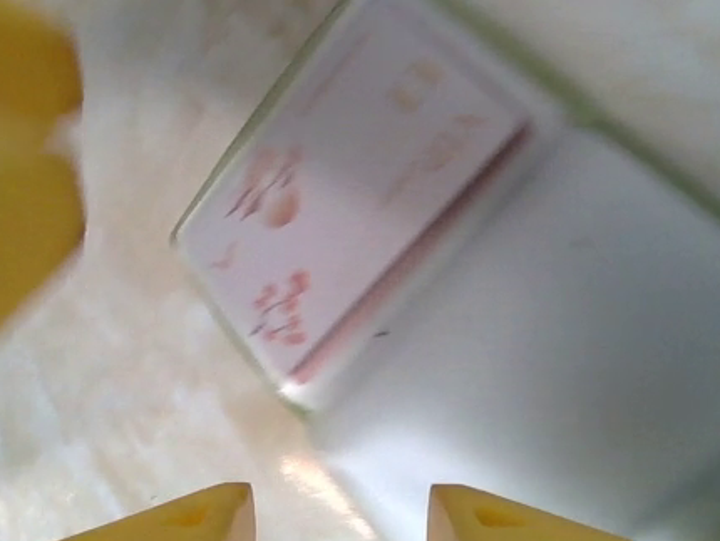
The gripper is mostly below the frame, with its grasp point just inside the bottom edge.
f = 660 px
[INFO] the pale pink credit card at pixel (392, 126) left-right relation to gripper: right
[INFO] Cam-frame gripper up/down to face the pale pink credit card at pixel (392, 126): up
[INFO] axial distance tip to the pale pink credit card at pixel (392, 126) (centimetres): 10.4
